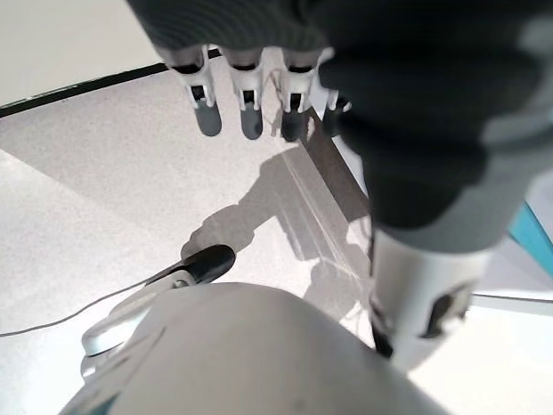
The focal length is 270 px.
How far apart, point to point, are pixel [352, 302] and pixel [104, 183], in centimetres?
64.8 centimetres
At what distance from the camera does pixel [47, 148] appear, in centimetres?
61.4 centimetres
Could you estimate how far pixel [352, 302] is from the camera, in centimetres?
67.6 centimetres
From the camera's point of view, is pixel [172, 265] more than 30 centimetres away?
Yes
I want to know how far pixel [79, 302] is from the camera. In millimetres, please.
552 millimetres
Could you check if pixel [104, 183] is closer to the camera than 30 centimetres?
No
